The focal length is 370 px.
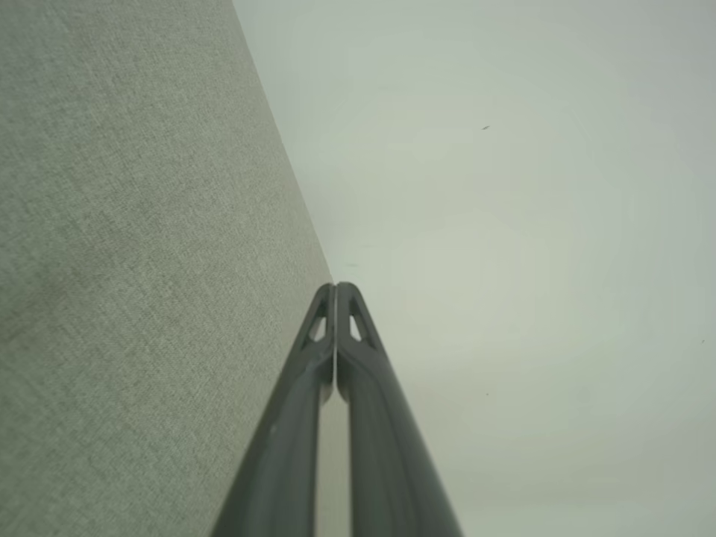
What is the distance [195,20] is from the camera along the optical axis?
11.57 inches

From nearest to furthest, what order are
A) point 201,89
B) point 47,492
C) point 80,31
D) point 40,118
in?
point 47,492 → point 40,118 → point 80,31 → point 201,89

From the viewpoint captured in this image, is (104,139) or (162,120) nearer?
(104,139)

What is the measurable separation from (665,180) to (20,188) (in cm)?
63.9

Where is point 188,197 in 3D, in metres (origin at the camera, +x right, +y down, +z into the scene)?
(-0.110, -0.046, 0.228)

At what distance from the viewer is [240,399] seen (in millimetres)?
237

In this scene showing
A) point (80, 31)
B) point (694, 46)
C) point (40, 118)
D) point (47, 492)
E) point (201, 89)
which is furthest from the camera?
point (694, 46)

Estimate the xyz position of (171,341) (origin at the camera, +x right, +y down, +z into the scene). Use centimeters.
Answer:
(-9.9, 3.9, 18.4)

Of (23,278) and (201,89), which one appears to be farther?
(201,89)

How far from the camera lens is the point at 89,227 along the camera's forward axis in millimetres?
149

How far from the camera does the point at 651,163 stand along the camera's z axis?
0.475 m

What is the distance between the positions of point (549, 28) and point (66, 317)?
0.566m

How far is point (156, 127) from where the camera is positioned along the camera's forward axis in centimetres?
21.1

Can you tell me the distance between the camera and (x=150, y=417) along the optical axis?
16.0 centimetres

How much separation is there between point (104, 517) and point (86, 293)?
0.304 feet

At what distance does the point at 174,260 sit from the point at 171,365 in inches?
2.34

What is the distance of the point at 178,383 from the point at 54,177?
0.114 m

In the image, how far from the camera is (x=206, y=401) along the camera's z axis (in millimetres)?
203

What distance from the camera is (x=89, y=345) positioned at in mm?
139

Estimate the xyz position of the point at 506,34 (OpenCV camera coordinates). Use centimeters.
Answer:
(18.3, -28.9, 45.9)

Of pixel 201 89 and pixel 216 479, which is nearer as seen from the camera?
pixel 216 479

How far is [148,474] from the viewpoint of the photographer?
0.153 meters

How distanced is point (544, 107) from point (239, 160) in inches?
15.13
